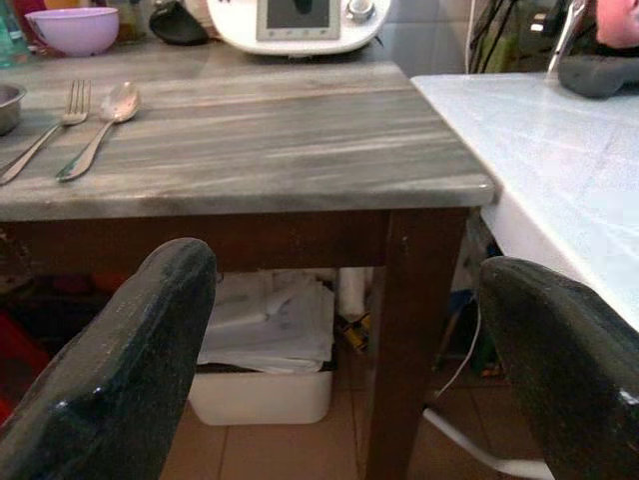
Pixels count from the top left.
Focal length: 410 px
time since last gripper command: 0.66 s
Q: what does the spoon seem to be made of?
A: shiny metal
Q: Estimate depth: the point at (477,28). Use cm.
A: About 78.5 cm.
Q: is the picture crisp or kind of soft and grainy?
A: kind of soft and grainy
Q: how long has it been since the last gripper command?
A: 0.66 s
Q: How far does the camera sit from the point at (341,415)? Use cm.
A: About 91.1 cm.
Q: distance from camera to the point at (151,342)? Use cm.
A: About 6.4 cm.
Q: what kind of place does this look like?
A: it looks like a cluttered indoor kitchen or work area with a tiled floor.
Q: Which is the far one, the grey wooden counter near (250,140) or the point at (117,306)?
A: The grey wooden counter near (250,140).
